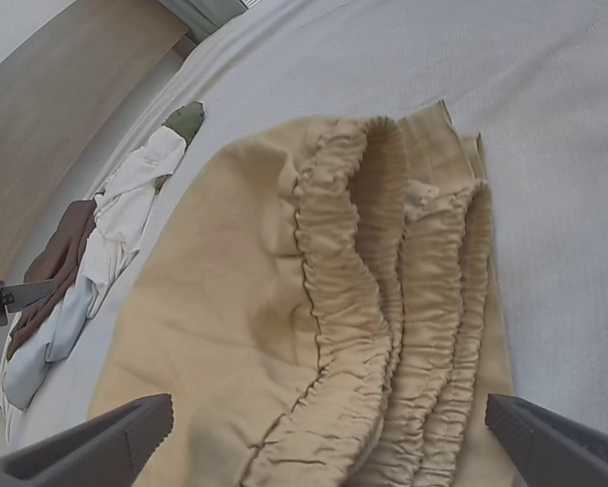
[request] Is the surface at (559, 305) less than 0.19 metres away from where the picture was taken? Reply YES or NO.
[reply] YES
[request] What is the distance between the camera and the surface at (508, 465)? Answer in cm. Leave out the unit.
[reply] 8.2
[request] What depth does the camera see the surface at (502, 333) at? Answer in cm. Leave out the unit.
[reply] 10.3
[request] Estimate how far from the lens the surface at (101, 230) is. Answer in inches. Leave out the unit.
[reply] 16.7
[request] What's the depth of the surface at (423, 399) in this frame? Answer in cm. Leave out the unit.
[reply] 9.6
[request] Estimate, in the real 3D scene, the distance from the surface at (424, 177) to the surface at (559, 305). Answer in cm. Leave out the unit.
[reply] 8.0
